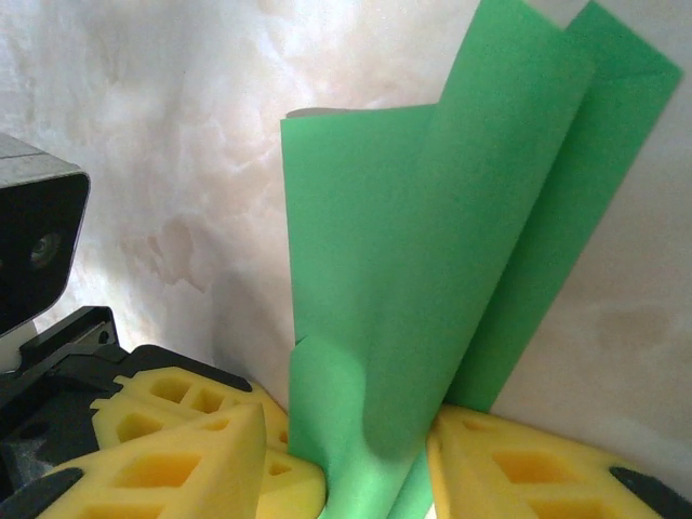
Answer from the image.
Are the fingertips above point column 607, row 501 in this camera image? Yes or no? yes
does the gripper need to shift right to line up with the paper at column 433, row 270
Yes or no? yes
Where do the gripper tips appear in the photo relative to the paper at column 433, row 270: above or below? below
